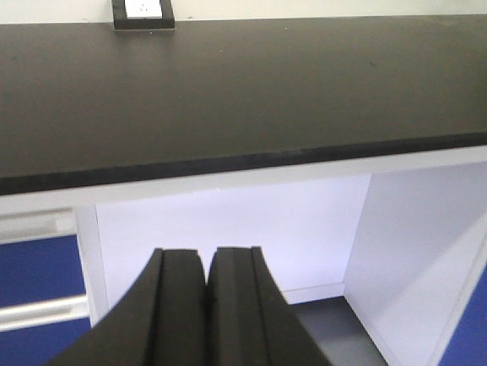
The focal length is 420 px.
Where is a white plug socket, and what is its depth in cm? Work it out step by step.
Location: (143, 5)
Endpoints: (125, 5), (159, 5)
Size in pixels = 159 - 125 = 34 px
True size ≈ 8.4 cm
Distance from the camera = focal length × true size / size in pixels = 420 × 8.4 / 34 = 103.8 cm
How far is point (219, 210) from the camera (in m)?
1.014
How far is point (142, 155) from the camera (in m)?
0.491
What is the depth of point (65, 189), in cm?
46.9
